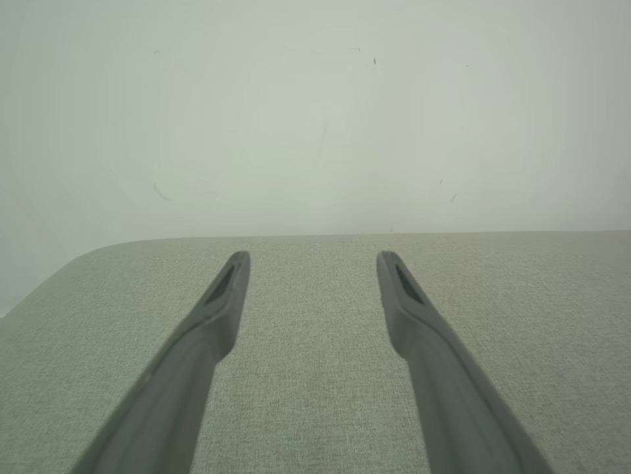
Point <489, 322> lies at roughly 28.6 centimetres from the camera.
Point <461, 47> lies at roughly 51.4 centimetres from the camera.
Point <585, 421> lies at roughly 21.0 centimetres from the camera.
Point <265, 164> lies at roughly 57.4 centimetres from the camera.
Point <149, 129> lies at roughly 53.4 centimetres from the camera.
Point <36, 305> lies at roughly 33.0 centimetres from the camera.
